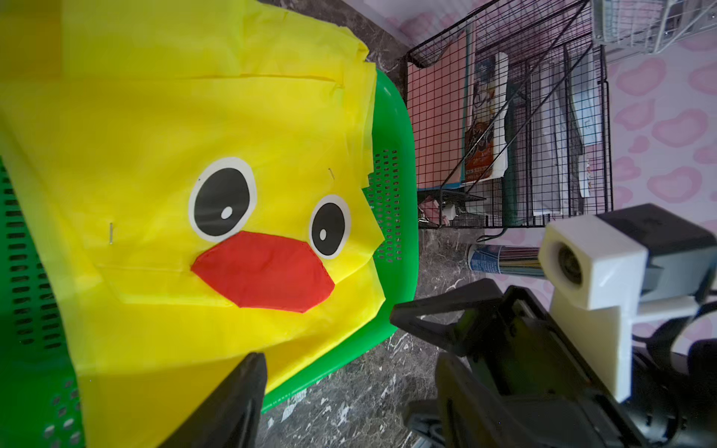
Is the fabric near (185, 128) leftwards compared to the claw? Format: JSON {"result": true}
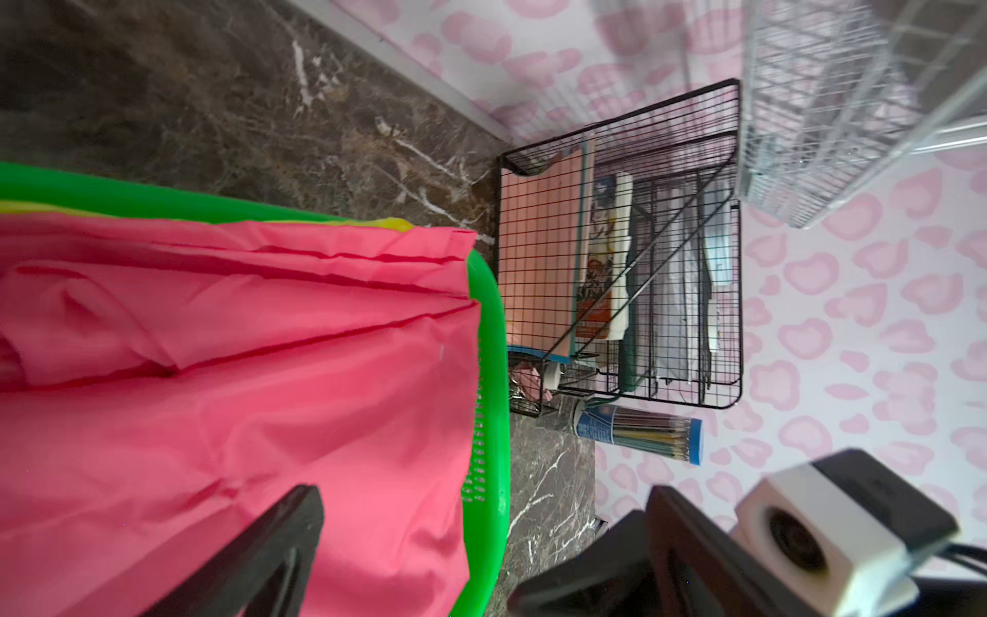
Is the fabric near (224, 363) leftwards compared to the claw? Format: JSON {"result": true}
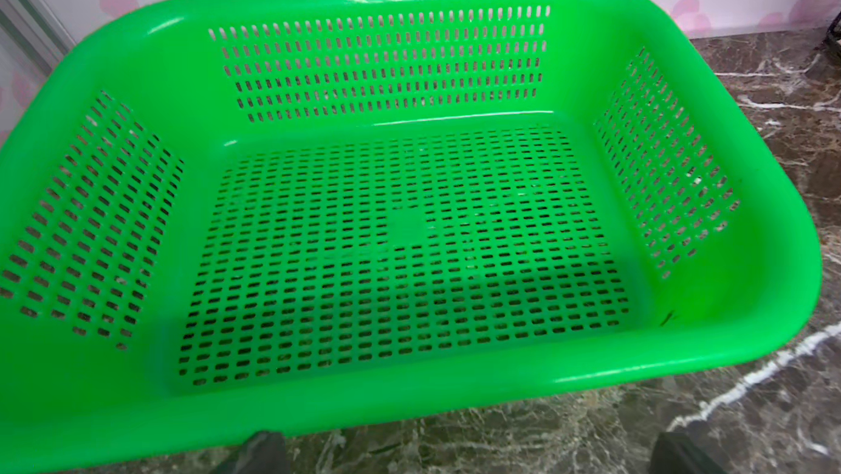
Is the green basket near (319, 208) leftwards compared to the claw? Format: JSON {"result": true}
